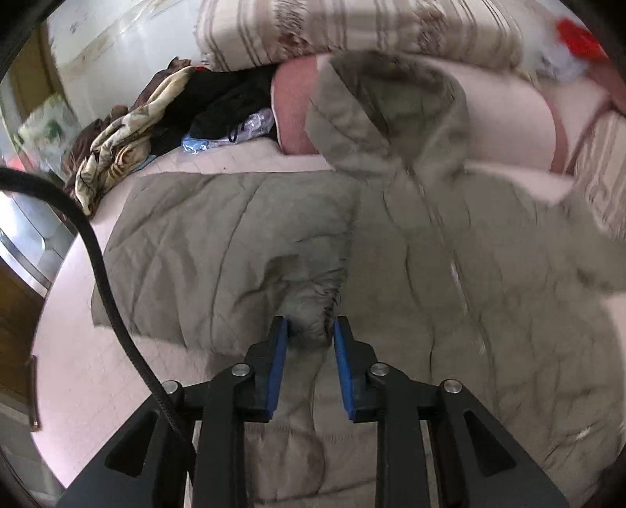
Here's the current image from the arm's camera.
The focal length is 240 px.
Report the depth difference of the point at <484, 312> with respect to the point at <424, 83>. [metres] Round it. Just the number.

-0.11

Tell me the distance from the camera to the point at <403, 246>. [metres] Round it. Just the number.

0.24

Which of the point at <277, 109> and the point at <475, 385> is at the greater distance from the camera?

point at <277, 109>

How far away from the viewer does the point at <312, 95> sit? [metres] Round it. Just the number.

0.28

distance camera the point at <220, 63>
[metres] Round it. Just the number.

0.37

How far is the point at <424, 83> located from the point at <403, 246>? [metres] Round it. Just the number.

0.31

